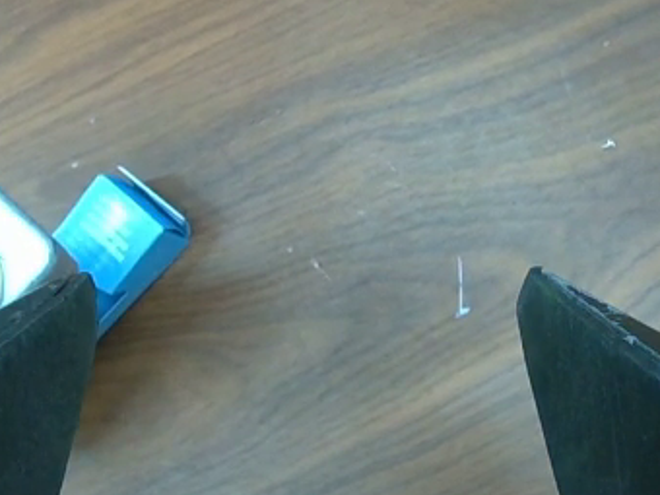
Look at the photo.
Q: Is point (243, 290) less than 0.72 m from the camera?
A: yep
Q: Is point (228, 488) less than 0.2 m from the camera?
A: nope
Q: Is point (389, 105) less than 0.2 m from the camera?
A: nope
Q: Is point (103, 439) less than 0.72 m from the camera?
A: yep
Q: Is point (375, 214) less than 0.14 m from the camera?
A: nope
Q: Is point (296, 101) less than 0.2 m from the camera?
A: nope
